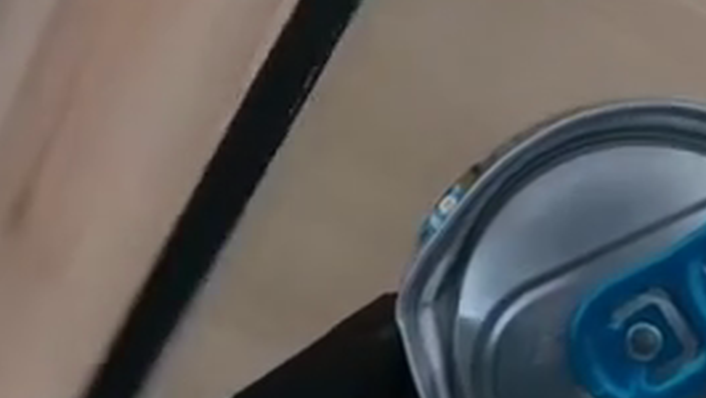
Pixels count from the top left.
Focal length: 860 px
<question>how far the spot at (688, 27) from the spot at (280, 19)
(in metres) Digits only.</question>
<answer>0.204</answer>
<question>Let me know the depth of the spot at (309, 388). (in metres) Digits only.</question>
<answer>0.080</answer>
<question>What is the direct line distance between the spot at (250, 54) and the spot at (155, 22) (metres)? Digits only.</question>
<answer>0.042</answer>
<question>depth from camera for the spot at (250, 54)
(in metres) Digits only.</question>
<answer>0.375</answer>
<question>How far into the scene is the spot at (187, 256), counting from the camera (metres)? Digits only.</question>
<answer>0.207</answer>
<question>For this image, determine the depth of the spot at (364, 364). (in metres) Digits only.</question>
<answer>0.085</answer>
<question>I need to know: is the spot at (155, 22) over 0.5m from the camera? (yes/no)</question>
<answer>No</answer>
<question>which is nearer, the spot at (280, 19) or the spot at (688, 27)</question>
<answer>spot at (688, 27)</answer>
